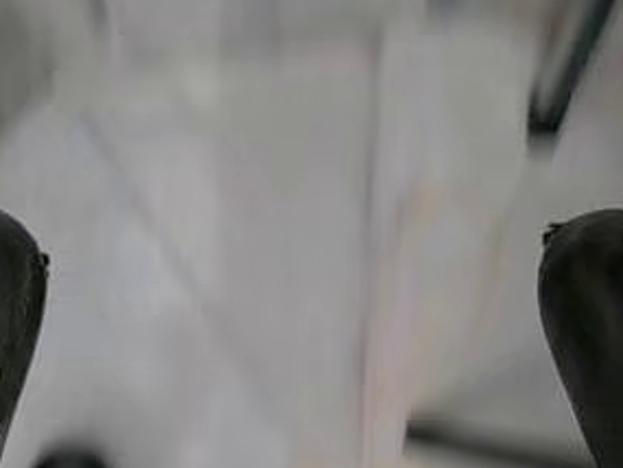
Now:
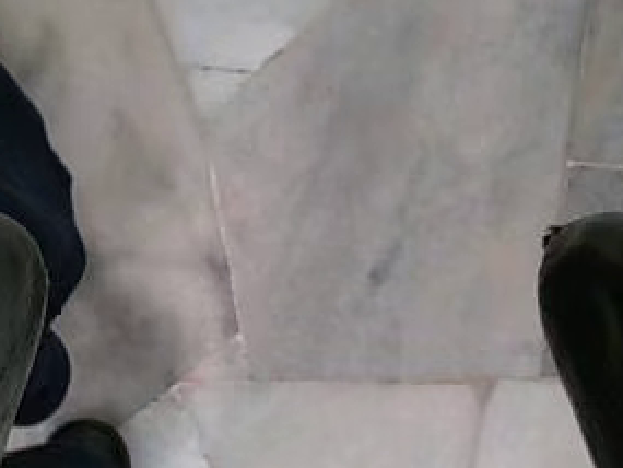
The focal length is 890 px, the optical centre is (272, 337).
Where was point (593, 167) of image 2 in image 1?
out of view
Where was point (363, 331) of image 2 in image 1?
[244, 3]
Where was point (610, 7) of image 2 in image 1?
out of view
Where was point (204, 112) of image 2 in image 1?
out of view
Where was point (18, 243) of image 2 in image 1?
on the gripper
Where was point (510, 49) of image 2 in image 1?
out of view
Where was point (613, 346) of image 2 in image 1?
on the gripper
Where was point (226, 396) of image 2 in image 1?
[115, 89]
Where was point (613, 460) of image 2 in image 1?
on the gripper
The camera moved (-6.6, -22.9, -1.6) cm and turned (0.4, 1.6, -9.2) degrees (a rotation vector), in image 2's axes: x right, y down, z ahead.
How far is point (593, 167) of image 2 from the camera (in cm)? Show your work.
In image 1: out of view, so can't triangulate
Depth by eye: about 65.7 cm
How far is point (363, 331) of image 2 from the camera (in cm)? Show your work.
In image 1: (244, 3)
Lens distortion: small
Without the rotation = (244, 3) rotated by (-0.4, -1.6, 9.2) degrees = (272, 8)
Shift in y = 8 - 331 = -323 px
Pixels from centre = 8 - 337 = -329 px
Depth = (focal length * move down - pixels from centre * move ahead) / shift = (890 * (-22.9) - (-329) * (-1.6)) / (-323) = (-20381 - 526.4) / (-323) = -20907.4 / (-323) = 64.7 cm
